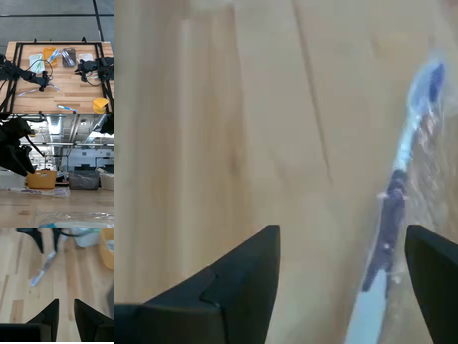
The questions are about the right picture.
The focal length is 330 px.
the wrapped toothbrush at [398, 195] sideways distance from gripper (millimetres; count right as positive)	29
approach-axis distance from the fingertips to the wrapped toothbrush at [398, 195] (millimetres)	54
